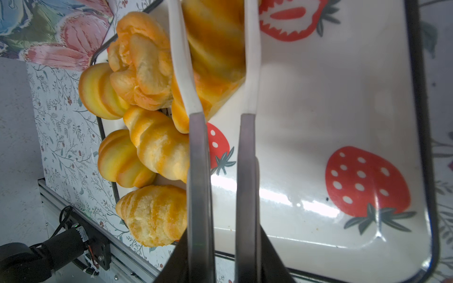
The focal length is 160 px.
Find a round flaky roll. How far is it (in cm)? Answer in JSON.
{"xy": [121, 168], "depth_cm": 19.5}
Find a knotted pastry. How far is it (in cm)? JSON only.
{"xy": [151, 209], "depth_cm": 17.6}
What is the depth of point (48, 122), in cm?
40.3
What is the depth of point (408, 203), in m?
0.100
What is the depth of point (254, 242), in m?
0.061
